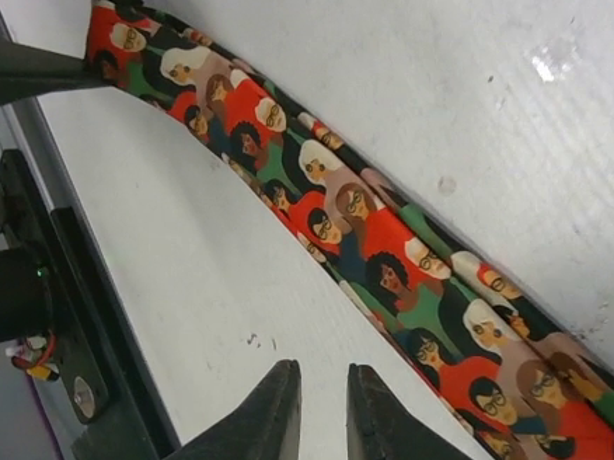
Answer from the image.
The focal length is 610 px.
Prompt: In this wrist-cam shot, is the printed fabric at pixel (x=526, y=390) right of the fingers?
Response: yes

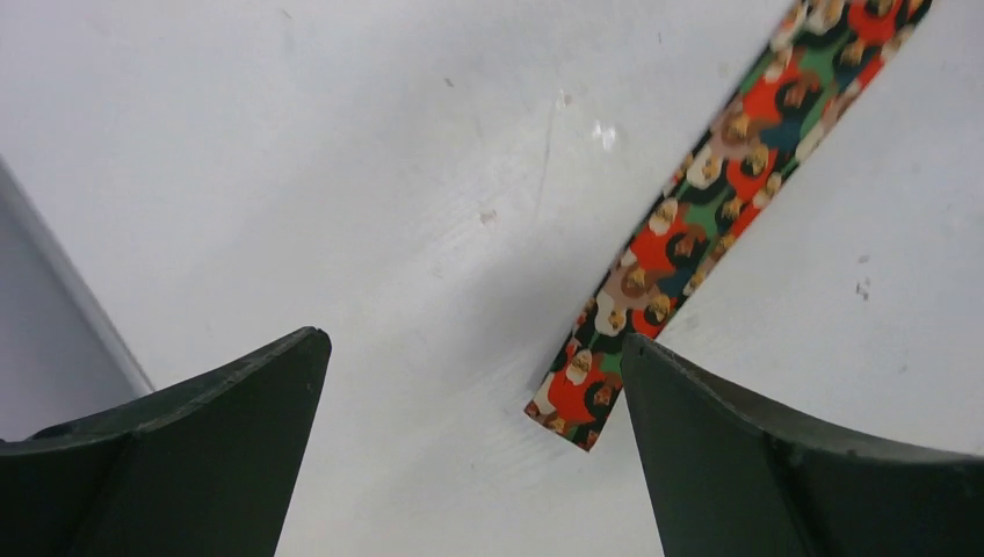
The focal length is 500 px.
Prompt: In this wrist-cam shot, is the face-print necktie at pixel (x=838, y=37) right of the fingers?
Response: yes

